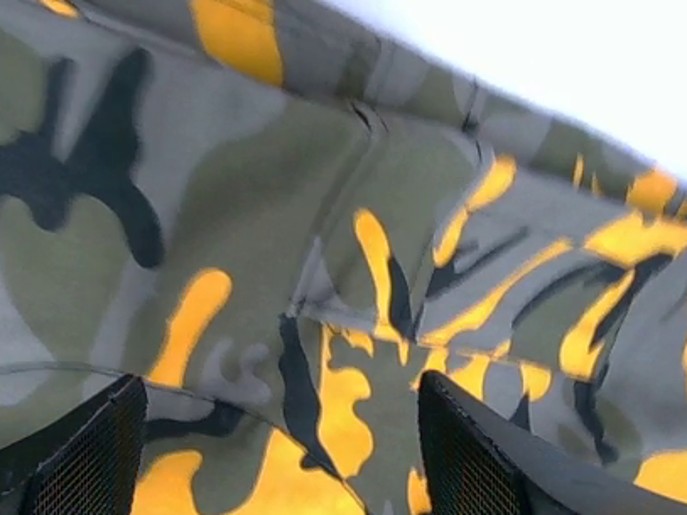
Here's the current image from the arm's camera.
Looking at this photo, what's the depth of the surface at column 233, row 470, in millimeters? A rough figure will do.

Roughly 286mm.

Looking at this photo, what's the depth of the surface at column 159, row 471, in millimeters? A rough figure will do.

Roughly 273mm.

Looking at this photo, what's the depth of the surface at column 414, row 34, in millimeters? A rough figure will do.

Roughly 327mm.

